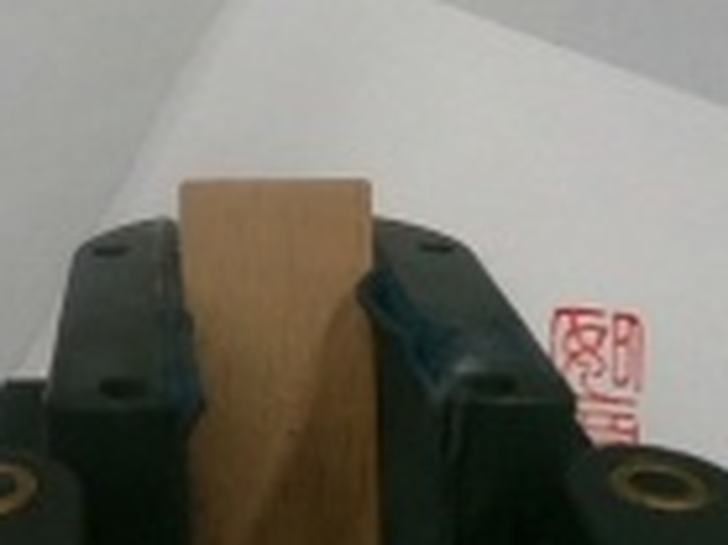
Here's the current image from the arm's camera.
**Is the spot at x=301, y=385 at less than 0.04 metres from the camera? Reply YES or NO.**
NO

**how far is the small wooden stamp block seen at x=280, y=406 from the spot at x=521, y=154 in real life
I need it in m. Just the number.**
0.093

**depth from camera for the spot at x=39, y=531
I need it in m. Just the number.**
0.070

